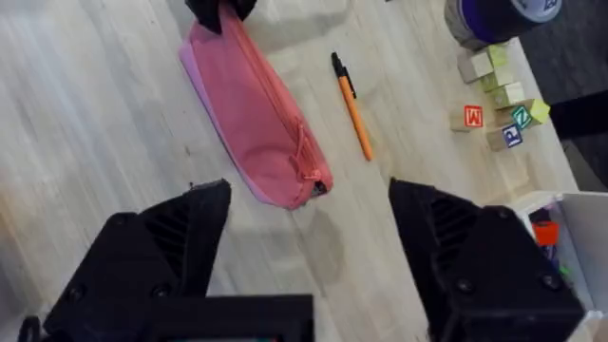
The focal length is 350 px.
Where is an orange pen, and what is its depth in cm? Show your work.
Location: (353, 113)
Endpoints: (335, 52), (370, 159)
Apparent size = sqrt((370 - 335)**2 + (159 - 52)**2) = 113 px
Actual size ~ 14.4 cm
Depth = focal length * actual size / apparent size = 350 * 14.4 / 113 = 44.6 cm
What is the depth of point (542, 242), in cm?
47.6
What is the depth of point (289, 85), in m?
0.431
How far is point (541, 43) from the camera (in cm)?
168.0
